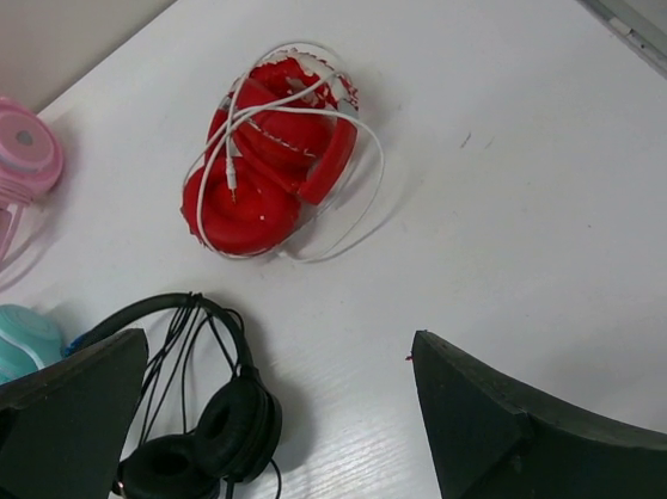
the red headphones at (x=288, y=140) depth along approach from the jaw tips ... 21.8 cm
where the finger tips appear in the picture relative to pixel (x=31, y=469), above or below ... Above
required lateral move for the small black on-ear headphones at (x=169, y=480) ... Left
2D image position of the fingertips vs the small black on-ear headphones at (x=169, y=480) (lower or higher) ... Higher
